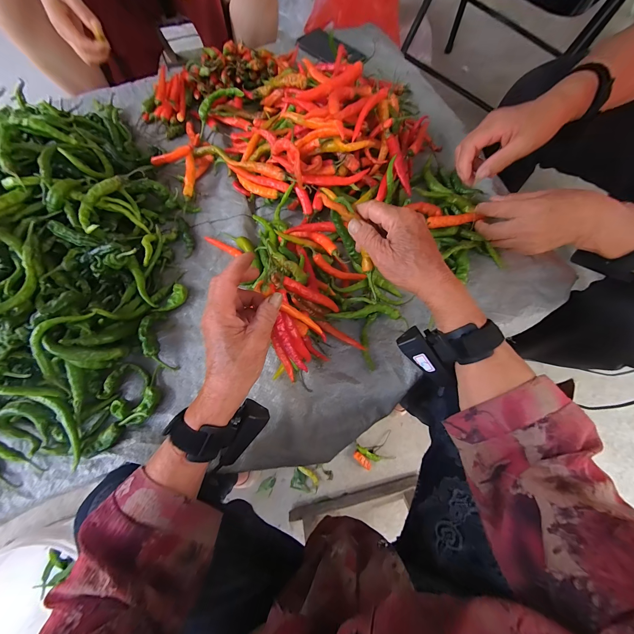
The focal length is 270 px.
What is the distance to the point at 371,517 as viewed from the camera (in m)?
0.684

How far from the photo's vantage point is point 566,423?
0.775 feet

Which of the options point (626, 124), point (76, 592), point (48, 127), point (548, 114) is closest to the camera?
point (76, 592)

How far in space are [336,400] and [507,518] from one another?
0.630 feet

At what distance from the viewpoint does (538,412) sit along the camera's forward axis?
24.1 cm

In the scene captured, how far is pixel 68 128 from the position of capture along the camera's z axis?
43.3 cm

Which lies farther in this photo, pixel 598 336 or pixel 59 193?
pixel 598 336

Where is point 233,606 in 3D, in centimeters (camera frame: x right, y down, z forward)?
(-9.0, 31.0, 28.8)

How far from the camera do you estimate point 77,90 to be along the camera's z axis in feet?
2.043

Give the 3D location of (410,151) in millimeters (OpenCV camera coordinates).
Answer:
(152, -269, 436)

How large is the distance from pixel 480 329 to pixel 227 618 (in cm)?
39.4

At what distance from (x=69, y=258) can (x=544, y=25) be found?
1.808 metres

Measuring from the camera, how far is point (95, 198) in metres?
0.379

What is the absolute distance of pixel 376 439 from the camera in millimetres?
736

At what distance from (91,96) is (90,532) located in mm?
792

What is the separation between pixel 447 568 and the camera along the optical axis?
322 mm

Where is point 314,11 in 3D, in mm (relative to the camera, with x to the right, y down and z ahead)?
(-11, -1179, 1035)

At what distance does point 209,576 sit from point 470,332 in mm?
375

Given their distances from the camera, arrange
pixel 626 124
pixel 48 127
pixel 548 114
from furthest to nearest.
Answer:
pixel 626 124
pixel 48 127
pixel 548 114

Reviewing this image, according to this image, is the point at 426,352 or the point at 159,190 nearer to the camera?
the point at 426,352

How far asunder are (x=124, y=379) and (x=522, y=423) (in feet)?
1.507

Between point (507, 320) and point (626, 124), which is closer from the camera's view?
point (507, 320)

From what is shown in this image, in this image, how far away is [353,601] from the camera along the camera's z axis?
0.279 m
